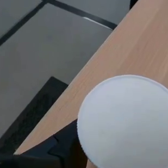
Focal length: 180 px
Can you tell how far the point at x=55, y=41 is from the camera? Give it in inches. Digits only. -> 62
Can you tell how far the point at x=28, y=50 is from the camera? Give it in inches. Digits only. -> 62
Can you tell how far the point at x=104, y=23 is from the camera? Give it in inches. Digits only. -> 63
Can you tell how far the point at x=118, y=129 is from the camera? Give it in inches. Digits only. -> 3
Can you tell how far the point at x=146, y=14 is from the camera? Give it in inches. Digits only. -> 7
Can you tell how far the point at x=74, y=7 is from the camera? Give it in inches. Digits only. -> 69
